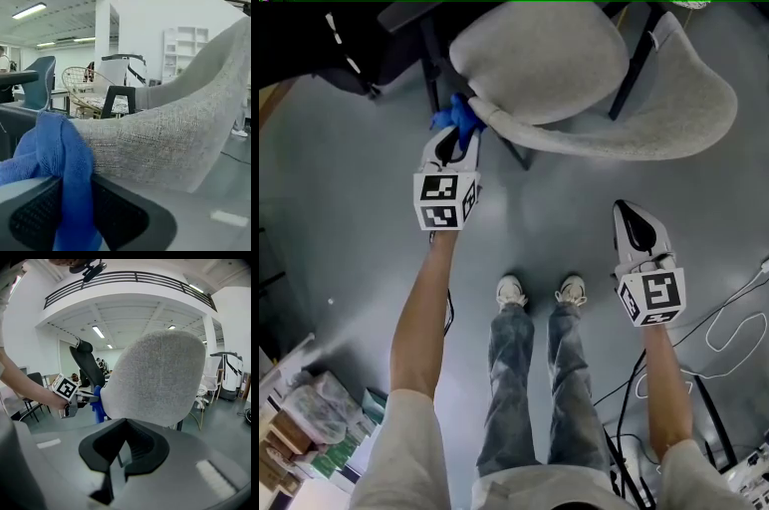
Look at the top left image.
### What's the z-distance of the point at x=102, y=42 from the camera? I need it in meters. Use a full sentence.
The range from the camera to the point at x=102, y=42 is 2.6 m.

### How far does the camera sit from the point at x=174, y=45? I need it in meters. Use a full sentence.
The point at x=174, y=45 sits 3.0 m from the camera.

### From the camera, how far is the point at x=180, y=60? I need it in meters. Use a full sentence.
From the viewpoint of this photo, the point at x=180, y=60 is 3.1 m away.

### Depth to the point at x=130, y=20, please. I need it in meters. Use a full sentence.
The distance from the camera to the point at x=130, y=20 is 3.1 m.

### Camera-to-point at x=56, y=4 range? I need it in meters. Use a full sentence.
Judging by eye, the point at x=56, y=4 is 2.5 m from the camera.

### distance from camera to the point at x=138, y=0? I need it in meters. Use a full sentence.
The camera sees the point at x=138, y=0 at a depth of 3.0 m.

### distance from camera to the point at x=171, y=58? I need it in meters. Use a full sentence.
The point at x=171, y=58 appears at a camera distance of 3.1 m.

